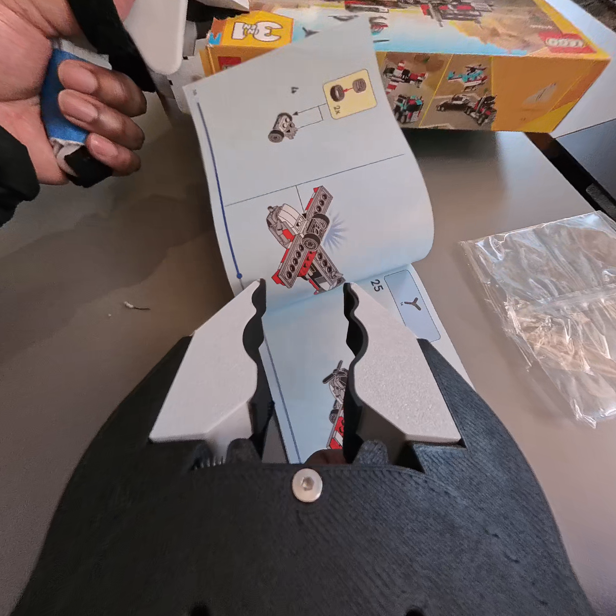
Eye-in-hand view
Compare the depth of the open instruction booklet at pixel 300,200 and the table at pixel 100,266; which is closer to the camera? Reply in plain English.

Between the open instruction booklet at pixel 300,200 and the table at pixel 100,266, the one that comes first in depth is the open instruction booklet.

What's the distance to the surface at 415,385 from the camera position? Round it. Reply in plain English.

The surface at 415,385 lies at roughly 8 cm from the camera.

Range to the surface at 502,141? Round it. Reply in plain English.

Measured from the camera, the surface at 502,141 is 24 cm away.

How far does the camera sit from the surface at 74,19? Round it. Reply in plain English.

The surface at 74,19 appears at a camera distance of 14 cm.

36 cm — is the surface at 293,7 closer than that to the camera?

yes

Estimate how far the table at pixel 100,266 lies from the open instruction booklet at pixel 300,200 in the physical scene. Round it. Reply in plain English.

A straight line from the open instruction booklet at pixel 300,200 to the table at pixel 100,266 would be 18 cm long.

